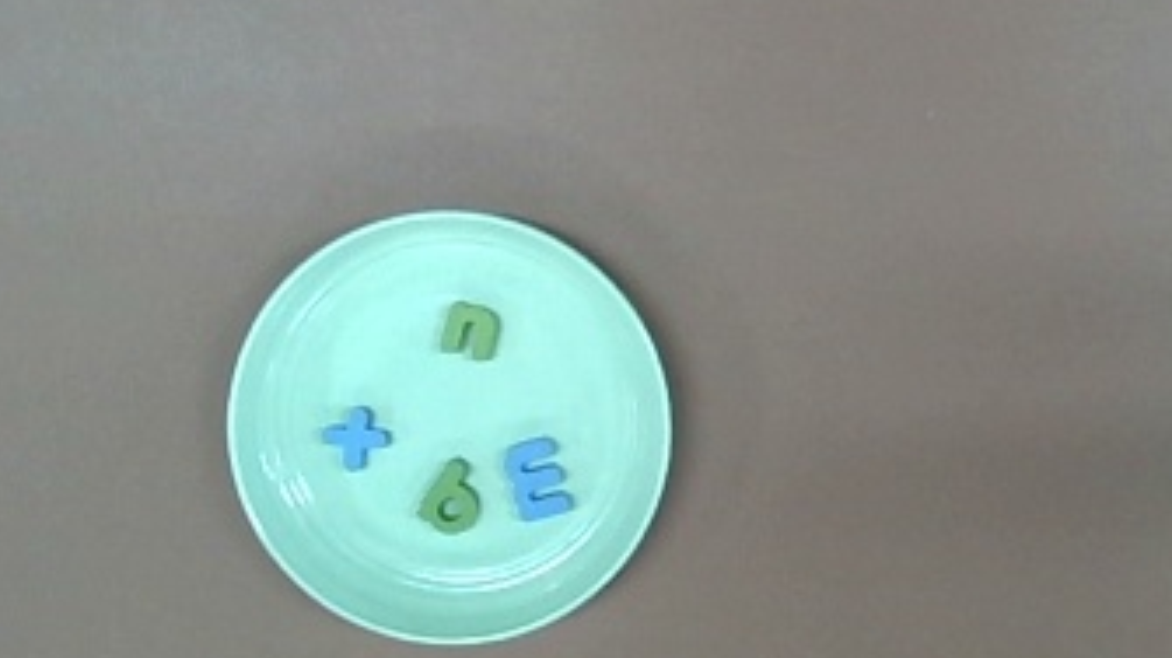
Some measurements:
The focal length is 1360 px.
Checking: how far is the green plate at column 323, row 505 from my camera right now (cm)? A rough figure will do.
63
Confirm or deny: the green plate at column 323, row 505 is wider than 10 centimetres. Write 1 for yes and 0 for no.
1
